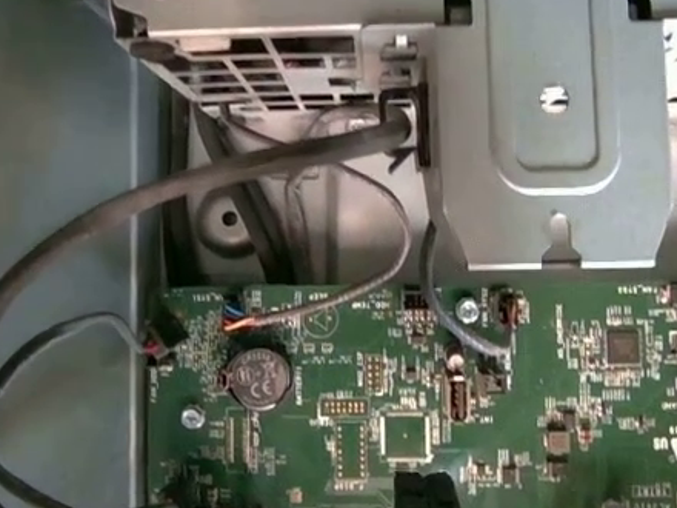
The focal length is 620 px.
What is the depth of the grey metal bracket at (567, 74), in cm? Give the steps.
Actual span ~ 4.9 cm
Edge pixels: (431, 74), (663, 74)
Apparent span = 663 - 431 = 232 px
Distance from the camera = focal length * actual span / apparent span = 620 * 4.9 / 232 = 13.1 cm
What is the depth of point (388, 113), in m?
0.16
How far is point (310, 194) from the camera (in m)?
0.23
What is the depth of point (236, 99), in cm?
20.0
